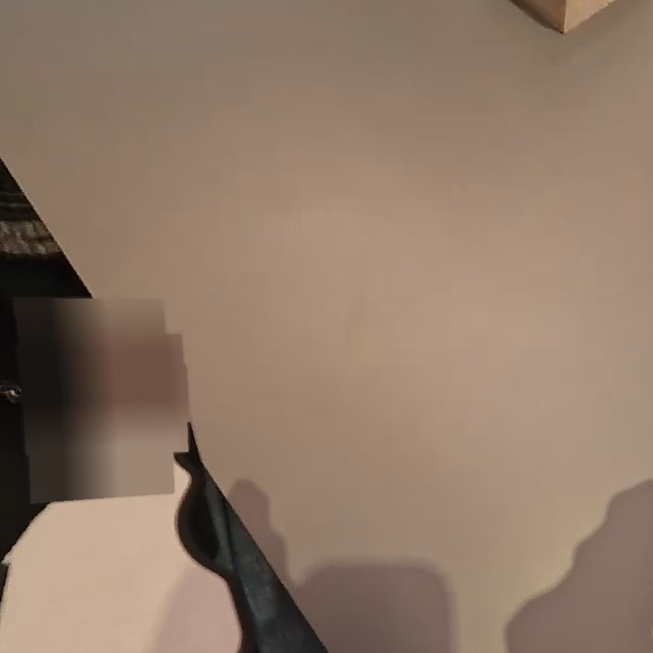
Out of the surface at (462, 106) and the counter at pixel (530, 230), which one is the farther away? I'd go with the surface at (462, 106).
Tell me the distance from the camera to the surface at (645, 634). A rough figure will do. The depth is 6 inches.
Would you say the surface at (302, 451) or the surface at (652, 442) is farther from the camera? The surface at (302, 451), it's more distant.
Find the distance between the surface at (425, 226) and the camera. A rough figure will do. 9 inches from the camera.
Give the depth of the surface at (646, 100) relative to the camera. A rough figure will do. Its depth is about 9 inches.
